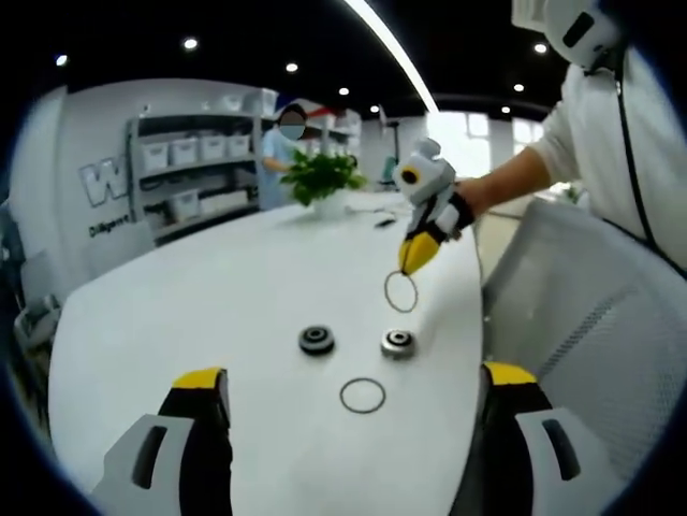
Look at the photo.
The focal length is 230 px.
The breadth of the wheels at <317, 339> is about 4 cm.
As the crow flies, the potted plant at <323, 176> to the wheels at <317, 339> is 76 cm.
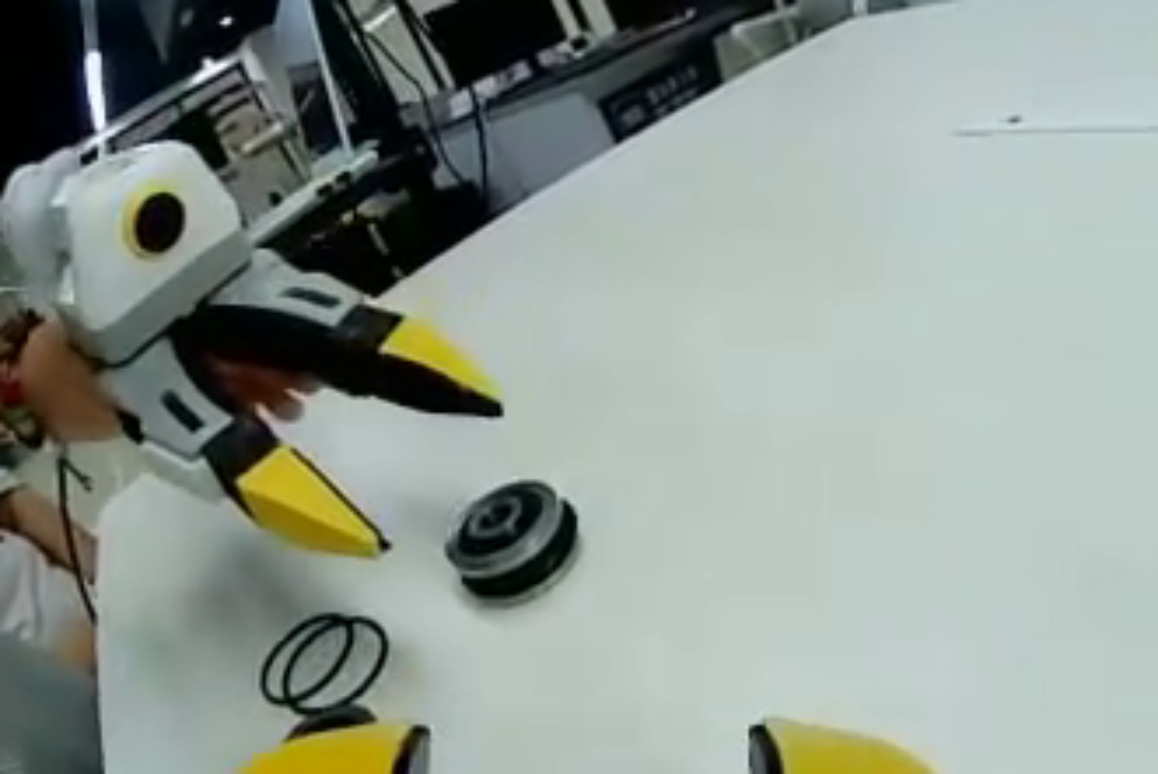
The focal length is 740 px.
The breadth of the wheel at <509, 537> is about 4 cm.
